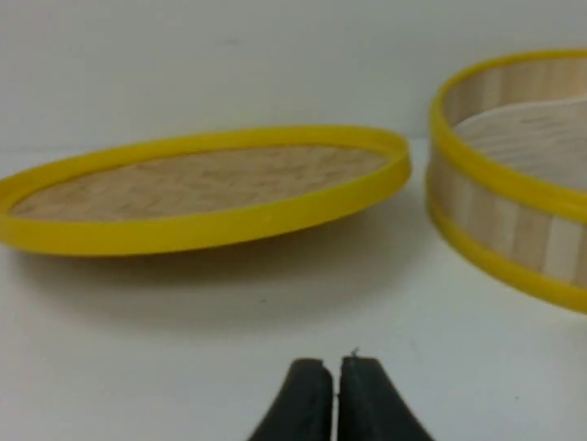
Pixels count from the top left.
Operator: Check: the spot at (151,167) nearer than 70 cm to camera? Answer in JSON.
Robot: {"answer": true}
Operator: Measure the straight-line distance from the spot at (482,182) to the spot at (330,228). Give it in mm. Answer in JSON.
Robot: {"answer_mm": 106}
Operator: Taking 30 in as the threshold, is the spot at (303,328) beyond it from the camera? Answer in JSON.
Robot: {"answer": false}
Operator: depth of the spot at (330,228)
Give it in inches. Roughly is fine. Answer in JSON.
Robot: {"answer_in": 18}
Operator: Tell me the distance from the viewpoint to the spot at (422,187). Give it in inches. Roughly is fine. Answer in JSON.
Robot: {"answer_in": 20}
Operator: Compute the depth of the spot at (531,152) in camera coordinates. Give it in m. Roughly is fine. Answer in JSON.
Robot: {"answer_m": 0.51}
